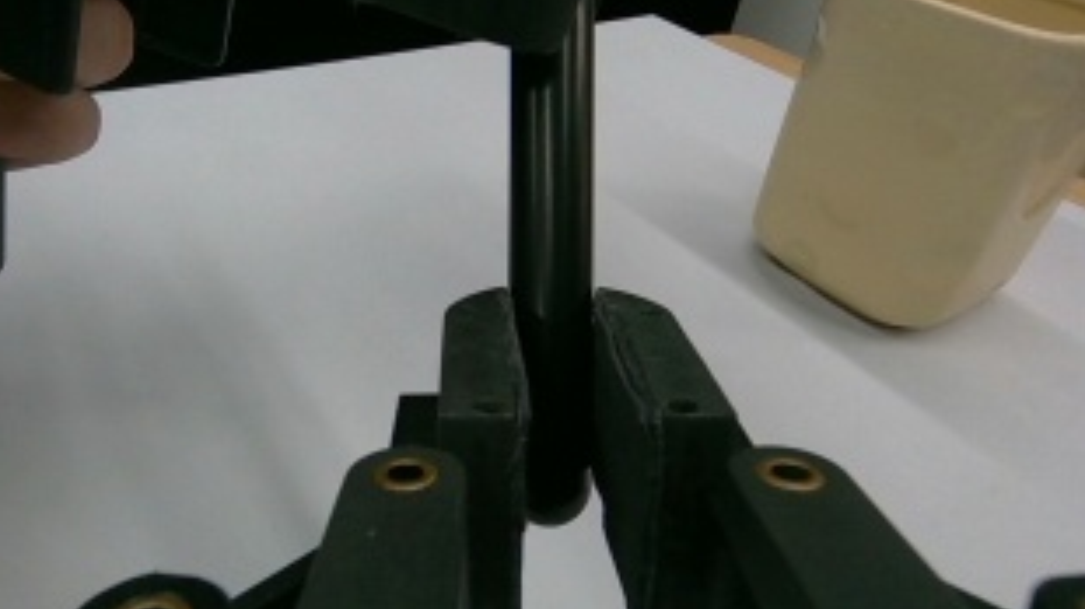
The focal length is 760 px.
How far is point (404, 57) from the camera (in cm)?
45.2
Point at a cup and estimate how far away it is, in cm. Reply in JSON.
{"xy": [978, 61], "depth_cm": 21.8}
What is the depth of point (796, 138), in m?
0.275
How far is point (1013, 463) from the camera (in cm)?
22.9
